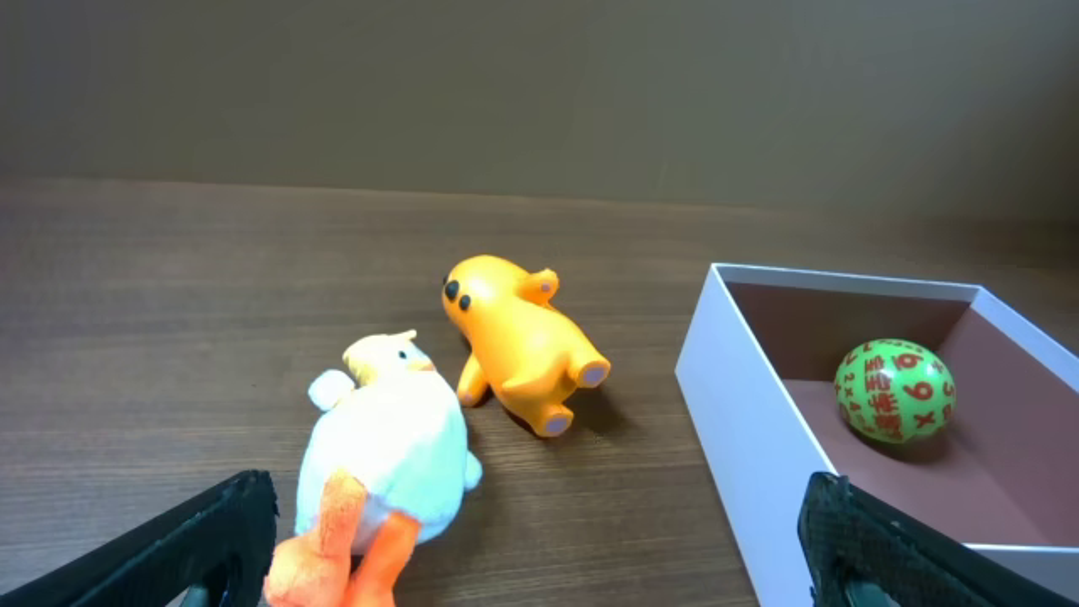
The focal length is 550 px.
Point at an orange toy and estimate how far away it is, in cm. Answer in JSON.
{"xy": [533, 359], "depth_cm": 30.6}
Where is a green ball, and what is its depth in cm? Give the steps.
Position in the image: (894, 378)
Opposite edges: (895, 339), (895, 442)
Size in the image = 442 - 339 = 103 px
True size ≈ 6.3 cm
Depth = focal length · true size / size in the image = 550 · 6.3 / 103 = 33.6 cm
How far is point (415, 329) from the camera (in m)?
0.403
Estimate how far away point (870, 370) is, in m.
0.335
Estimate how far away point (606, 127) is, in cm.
59.3
